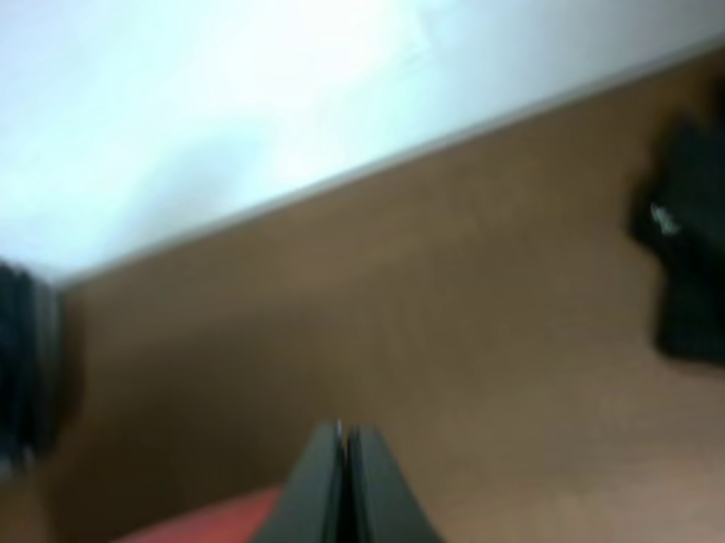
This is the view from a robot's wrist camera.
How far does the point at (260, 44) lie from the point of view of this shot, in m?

Around 0.480 m.

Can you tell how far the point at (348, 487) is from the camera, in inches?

Around 3.1 in.

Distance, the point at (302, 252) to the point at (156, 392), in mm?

Around 248 mm.

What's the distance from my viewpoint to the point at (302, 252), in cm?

Around 62.0 cm.

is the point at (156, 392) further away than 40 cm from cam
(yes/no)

Yes.

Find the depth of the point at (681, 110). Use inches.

Around 22.4 in.

